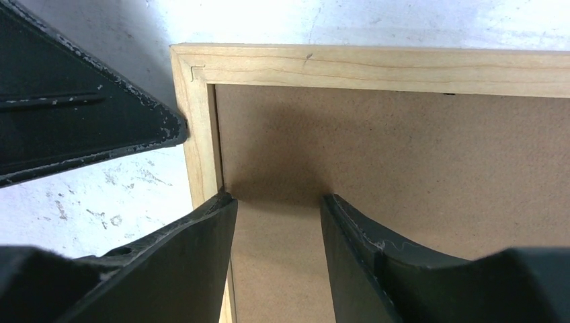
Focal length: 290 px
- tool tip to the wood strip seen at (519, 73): 0.11 m
